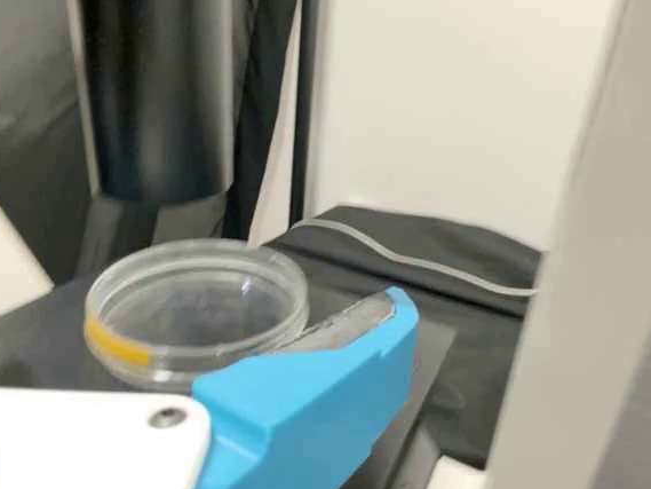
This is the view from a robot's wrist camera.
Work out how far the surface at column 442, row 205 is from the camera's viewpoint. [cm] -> Estimated at 88.5cm.
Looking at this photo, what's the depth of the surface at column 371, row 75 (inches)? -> It's roughly 34.5in from the lens.
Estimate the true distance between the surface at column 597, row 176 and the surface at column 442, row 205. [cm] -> That's roughly 79.3cm.
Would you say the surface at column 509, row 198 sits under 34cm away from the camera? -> nope
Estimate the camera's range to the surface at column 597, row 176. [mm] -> That's 108mm.
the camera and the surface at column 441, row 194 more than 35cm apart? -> yep
